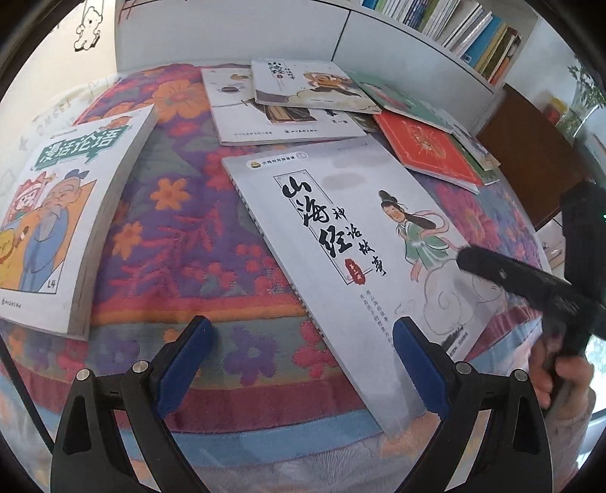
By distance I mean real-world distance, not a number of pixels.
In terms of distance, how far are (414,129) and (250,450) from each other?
386mm

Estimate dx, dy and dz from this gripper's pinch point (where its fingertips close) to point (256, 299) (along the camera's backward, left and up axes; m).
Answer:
(0.005, 0.024, 0.010)

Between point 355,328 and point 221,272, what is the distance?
0.276 feet

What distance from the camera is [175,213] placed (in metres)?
0.136

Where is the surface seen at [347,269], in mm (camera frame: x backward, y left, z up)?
(-147, -30, -10)

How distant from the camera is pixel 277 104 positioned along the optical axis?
22.8cm

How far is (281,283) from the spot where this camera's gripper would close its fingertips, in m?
0.021

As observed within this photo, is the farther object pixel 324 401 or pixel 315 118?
pixel 315 118

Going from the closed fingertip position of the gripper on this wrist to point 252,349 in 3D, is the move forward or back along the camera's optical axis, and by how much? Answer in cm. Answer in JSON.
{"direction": "back", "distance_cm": 1.9}

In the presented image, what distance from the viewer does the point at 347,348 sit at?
12.2 cm

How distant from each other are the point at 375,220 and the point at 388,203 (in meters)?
0.027

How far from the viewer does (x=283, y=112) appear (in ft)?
0.744

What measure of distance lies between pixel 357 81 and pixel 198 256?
1.250 feet

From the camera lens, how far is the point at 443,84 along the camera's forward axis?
399 millimetres

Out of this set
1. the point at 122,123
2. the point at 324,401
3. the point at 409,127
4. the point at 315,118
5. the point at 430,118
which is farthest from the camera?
the point at 430,118

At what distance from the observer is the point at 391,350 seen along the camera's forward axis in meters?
0.126

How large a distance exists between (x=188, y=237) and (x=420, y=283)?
16.3cm

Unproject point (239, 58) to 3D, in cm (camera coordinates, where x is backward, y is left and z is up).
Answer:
(-34.8, 12.7, 40.6)

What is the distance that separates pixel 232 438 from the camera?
0.085 meters

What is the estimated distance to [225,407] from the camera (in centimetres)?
9.3

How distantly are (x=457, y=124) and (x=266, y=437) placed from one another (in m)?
0.679

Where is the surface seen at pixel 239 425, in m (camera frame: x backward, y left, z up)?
(-0.090, 0.031, -0.086)

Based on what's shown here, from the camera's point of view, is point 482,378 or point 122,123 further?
point 122,123

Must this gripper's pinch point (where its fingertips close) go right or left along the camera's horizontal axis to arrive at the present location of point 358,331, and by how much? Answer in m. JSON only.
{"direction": "right", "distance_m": 0.034}

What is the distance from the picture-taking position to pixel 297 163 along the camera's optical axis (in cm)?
18.4

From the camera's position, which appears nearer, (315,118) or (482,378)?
(482,378)

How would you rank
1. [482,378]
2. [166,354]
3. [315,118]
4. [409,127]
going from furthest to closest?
[409,127], [315,118], [166,354], [482,378]
